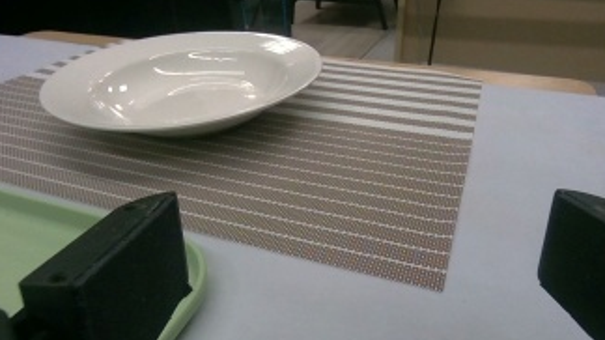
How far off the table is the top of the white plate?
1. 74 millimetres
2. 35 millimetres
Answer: 2.
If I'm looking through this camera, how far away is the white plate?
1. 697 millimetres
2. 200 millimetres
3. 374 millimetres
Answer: 3.
